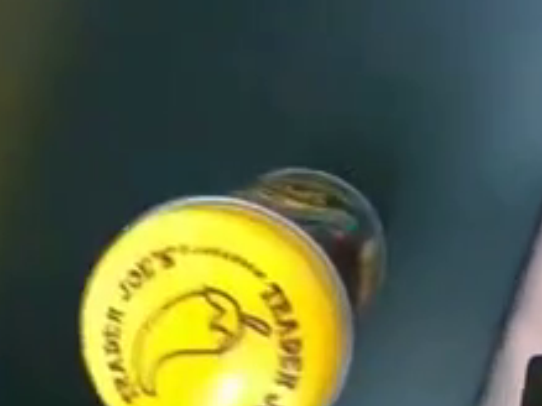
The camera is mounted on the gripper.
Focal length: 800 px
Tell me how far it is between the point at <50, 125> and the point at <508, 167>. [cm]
14.2 cm

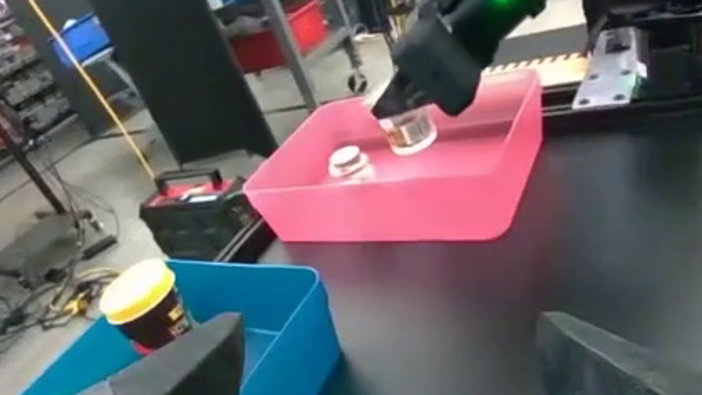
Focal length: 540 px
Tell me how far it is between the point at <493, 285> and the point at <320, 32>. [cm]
307.0 cm

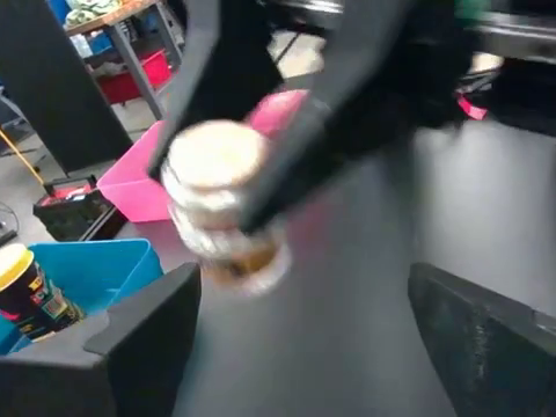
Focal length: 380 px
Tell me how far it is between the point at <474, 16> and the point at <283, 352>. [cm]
25.2 cm

